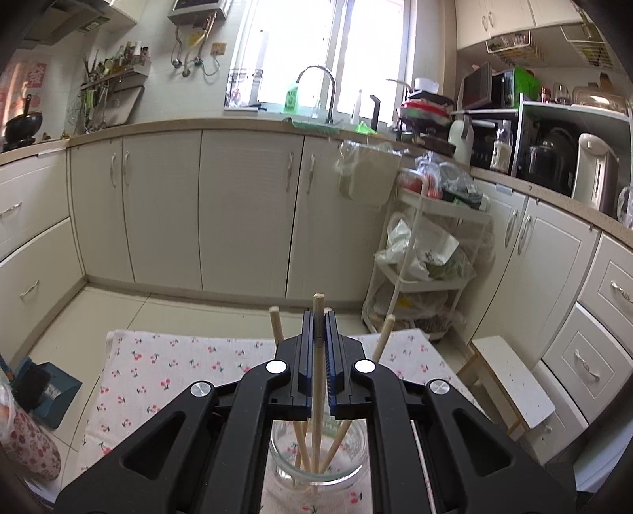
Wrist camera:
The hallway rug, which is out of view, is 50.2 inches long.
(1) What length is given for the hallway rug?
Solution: The hallway rug is given as 50.2 inches long.
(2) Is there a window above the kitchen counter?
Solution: Yes, there is.
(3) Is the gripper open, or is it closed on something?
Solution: The gripper is closed on a wooden stick.
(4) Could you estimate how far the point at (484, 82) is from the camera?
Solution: ~80.0 centimetres.
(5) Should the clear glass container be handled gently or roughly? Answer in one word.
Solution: Gently
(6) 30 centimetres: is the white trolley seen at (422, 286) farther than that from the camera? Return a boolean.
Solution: True
